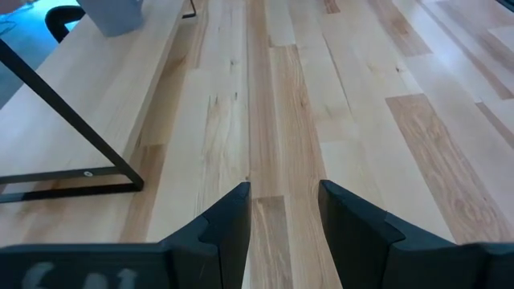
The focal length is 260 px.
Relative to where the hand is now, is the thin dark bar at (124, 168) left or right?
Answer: Left.
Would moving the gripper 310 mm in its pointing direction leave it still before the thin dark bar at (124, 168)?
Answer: Nope.
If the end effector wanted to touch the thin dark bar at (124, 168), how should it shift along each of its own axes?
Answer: Left 140 mm / down 48 mm / forward 129 mm.
